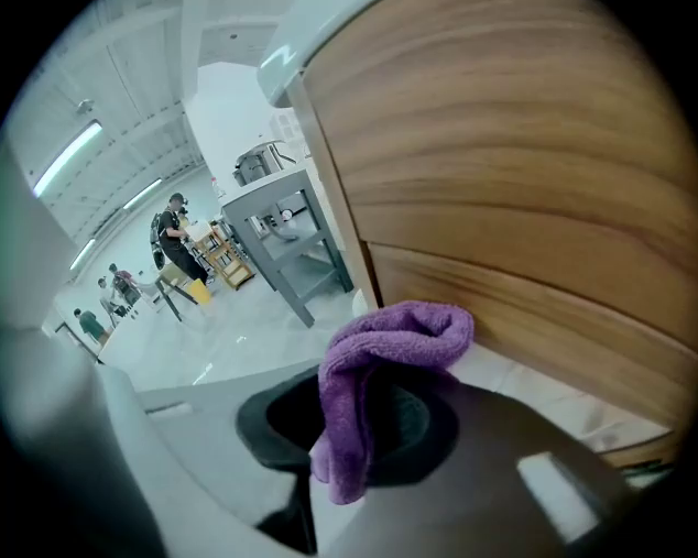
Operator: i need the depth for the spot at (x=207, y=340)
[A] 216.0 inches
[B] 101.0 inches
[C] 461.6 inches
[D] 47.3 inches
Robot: D
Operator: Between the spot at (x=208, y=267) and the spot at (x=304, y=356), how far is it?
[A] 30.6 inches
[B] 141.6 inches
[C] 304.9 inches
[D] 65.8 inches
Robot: B
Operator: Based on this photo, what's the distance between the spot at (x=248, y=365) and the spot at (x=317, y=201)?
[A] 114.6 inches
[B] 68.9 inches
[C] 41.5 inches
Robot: C
